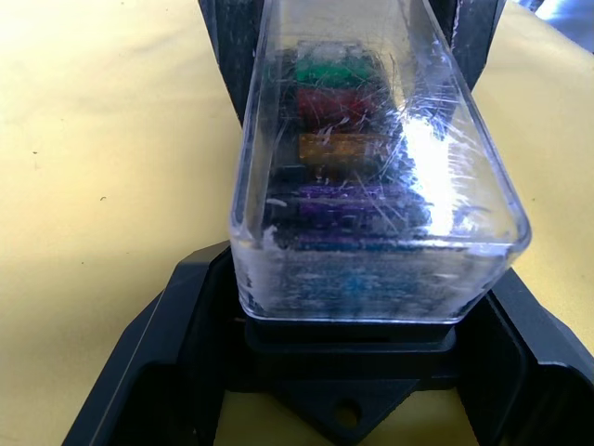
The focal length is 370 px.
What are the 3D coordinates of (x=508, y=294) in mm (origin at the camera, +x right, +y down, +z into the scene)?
(39, 13, 66)

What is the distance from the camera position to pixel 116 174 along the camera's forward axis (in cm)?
12.4

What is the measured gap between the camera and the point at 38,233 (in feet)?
0.354

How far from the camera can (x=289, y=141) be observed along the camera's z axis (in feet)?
0.201

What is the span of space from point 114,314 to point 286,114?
6.6 centimetres

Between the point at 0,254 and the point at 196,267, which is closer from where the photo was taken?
the point at 196,267

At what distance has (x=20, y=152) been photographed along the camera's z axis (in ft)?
0.437

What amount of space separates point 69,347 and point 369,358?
70mm

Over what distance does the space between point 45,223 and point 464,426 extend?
0.414 ft

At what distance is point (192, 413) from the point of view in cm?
6.0

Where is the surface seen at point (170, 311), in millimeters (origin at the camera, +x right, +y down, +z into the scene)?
(-22, 16, 63)

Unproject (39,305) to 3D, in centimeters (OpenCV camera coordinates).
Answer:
(-6.6, 2.2, 9.3)

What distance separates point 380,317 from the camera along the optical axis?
0.060m

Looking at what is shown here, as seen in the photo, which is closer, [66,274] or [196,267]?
[196,267]

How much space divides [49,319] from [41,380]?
15mm

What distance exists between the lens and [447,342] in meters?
0.067

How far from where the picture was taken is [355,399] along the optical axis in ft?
0.231

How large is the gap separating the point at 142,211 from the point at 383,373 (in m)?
0.084

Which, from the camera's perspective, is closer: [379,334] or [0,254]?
[379,334]

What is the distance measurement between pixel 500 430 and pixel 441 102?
60 millimetres

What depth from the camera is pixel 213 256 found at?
0.075 m
